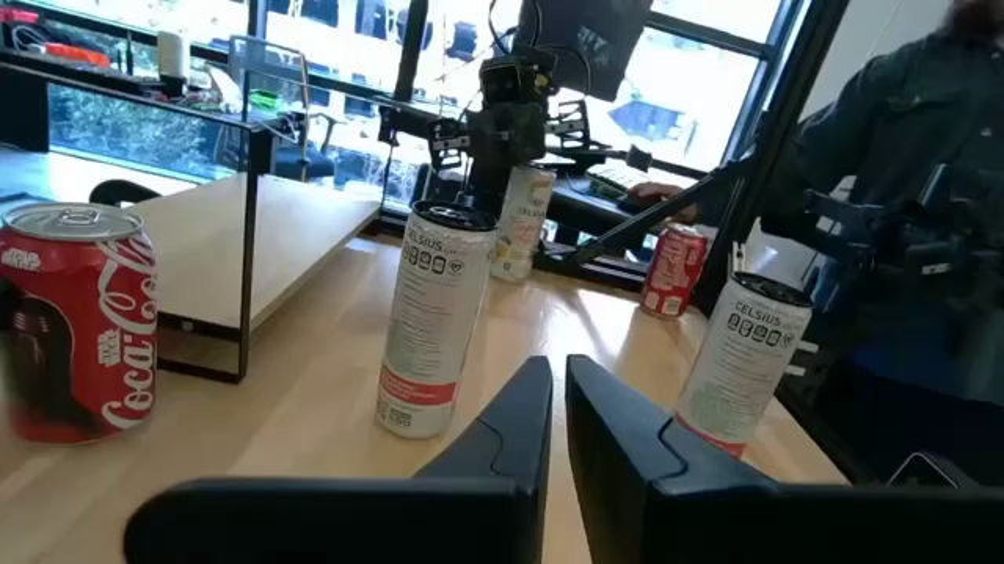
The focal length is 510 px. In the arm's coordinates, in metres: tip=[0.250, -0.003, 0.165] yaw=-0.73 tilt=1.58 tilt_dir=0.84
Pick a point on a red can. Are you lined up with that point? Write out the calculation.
Red can: at (79, 265)
Going straight down, the gripper lands: below the picture
Error right in the picture ≈ -0.202 m
Error up in the picture ≈ 0.131 m
Picture right, in the arm's axes = (cos(yaw), sin(yaw)) = (cos(-0.73), sin(-0.73)) = (0.745, -0.667)
Picture up, in the arm's axes = (-sin(yaw), cos(yaw)) = (0.667, 0.745)
Move = error right × picture right + error up × picture up = -0.202 × (0.745, -0.667) + 0.131 × (0.667, 0.745) = (-0.063, 0.232) m
Target = tip + move = (0.250, -0.003) + (-0.063, 0.232) = (0.187, 0.229) m
Length of the move = √((-0.063)² + 0.232²) = 0.240 m
Lined up (within 0.02 m)? 0.240 ≥ 0.02, so no
